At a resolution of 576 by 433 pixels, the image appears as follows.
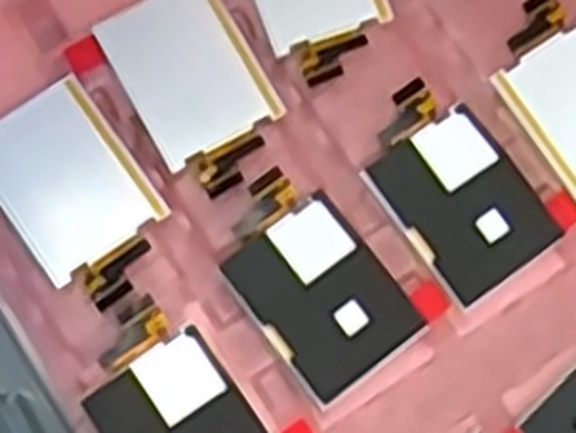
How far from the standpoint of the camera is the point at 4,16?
0.333 m

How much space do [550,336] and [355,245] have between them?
0.058 m

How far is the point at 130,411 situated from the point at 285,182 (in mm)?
70

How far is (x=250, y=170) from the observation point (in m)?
0.318

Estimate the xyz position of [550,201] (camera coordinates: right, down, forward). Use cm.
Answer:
(7.1, -0.4, 32.4)

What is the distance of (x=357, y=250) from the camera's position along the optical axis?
1.035 ft

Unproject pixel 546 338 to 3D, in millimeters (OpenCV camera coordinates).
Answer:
(69, 33, 319)

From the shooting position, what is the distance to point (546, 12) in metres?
0.326

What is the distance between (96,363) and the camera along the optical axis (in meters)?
0.315

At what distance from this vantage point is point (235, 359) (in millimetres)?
319

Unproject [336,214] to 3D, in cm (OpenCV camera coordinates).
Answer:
(1.3, -0.1, 32.1)

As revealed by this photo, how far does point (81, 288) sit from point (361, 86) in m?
0.091

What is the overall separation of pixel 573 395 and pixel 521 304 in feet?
0.090

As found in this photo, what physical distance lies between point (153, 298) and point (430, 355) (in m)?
0.074

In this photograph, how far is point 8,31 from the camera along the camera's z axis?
332 mm

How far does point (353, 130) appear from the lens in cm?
32.4

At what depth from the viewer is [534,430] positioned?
0.310 metres
